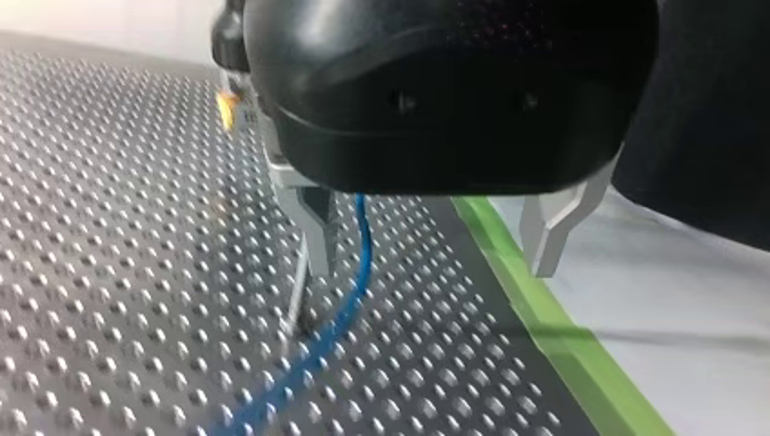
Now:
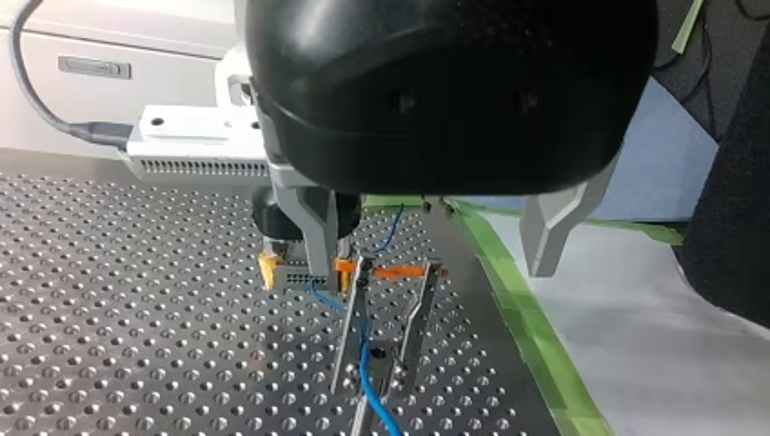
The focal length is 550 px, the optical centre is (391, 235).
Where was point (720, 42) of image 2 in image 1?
out of view
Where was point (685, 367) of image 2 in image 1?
[601, 235]
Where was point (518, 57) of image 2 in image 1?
on the gripper
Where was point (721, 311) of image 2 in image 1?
[637, 204]
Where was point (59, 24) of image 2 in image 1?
out of view
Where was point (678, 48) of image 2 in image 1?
out of view
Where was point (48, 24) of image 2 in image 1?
out of view
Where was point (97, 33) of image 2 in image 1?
out of view
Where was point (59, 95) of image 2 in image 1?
out of view
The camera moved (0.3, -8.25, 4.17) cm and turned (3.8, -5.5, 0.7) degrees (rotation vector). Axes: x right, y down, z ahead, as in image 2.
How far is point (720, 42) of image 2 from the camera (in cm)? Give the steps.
In image 1: out of view, so can't triangulate
Depth by eye: about 98.1 cm
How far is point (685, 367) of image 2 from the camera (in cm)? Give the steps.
In image 1: (601, 235)
Lens distortion: small
Corrected for the turn = (601, 235) rotated by (-3.8, 5.5, -0.7) degrees = (665, 269)
Disparity in y = 269 - 367 = -98 px
Pixels from centre = 269 - 235 = 34 px
Depth = (focal length * move down - pixels from centre * move ahead) / disparity = (550 * (-8.25) - 34 * 4.17) / (-98) = (-4537.5 - 141.78) / (-98) = -4679.28 / (-98) = 47.7 cm
